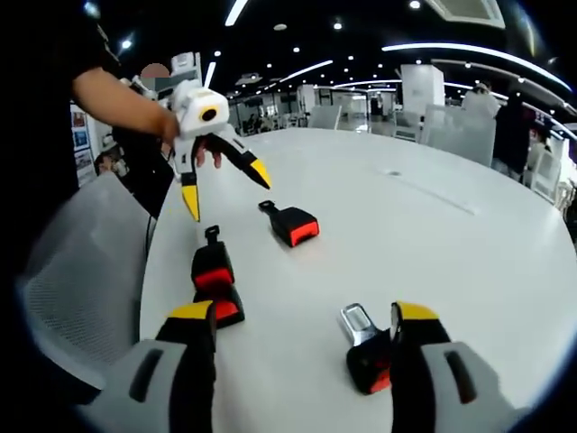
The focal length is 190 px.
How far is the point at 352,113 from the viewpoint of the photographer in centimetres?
525.9

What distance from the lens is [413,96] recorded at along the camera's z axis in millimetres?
3193

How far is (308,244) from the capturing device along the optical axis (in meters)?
0.261

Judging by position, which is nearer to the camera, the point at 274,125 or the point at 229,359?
the point at 229,359

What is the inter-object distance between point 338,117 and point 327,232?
1.365 m

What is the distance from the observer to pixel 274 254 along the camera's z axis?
0.251 m

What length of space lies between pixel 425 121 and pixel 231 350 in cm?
119.7

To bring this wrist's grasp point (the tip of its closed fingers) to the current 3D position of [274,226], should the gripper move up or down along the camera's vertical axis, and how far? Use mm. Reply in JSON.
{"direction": "up", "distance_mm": 54}

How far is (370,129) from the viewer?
15.999 ft

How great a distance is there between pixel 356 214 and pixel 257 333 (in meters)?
0.241

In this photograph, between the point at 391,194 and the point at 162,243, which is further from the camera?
the point at 391,194

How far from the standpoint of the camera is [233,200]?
0.416 m

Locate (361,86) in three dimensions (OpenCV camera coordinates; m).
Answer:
(2.299, -4.641, 5.024)

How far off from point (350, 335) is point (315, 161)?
56.0 centimetres

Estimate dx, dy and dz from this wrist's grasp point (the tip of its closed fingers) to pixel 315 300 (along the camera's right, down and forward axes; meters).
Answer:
(0.018, 0.020, 0.058)

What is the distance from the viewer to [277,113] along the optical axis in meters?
5.547

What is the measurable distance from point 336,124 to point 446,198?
1.218 metres

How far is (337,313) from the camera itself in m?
0.168

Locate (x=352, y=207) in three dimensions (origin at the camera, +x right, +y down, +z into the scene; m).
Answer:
(0.105, -0.026, 0.334)

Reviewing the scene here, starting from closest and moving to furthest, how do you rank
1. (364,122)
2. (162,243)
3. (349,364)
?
(349,364) < (162,243) < (364,122)

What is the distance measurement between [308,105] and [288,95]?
85.1cm

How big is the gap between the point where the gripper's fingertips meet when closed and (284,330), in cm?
5.4

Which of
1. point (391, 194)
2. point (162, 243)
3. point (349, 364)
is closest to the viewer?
point (349, 364)

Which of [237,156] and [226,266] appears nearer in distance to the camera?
[226,266]

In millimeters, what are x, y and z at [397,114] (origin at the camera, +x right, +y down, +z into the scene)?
(1609, -1692, 2335)

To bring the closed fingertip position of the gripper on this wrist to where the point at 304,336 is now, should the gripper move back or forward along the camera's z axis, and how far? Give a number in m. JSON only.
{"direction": "forward", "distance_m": 0.025}

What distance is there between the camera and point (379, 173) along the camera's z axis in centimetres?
46.6
